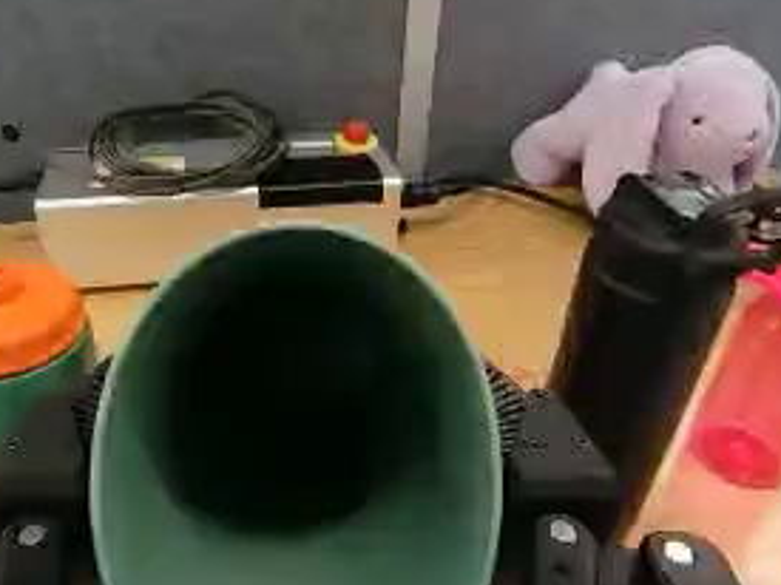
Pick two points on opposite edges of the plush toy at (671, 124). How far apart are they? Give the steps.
Actual size ≈ 29.8 cm
Opposite edges: (513, 146), (780, 110)
Apparent size = √((780 − 513)² + (146 − 110)²) = 269 px
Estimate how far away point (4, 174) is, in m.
0.814
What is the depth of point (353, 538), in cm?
15.6
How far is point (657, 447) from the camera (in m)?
0.381
